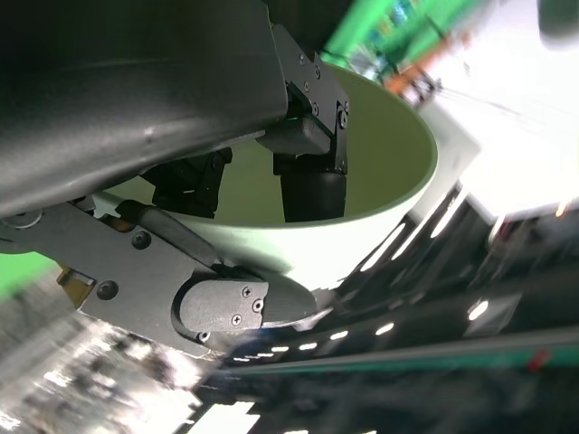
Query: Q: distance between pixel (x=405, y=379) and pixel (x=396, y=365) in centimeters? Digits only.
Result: 21
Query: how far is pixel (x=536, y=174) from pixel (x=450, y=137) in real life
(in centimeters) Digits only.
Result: 66
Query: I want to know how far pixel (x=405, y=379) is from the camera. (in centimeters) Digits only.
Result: 495
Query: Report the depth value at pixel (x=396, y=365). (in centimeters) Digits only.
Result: 506
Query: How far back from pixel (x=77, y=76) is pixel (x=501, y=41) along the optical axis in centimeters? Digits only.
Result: 135
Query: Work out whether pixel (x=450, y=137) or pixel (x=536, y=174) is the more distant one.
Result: pixel (x=536, y=174)
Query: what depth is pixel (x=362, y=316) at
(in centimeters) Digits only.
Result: 614
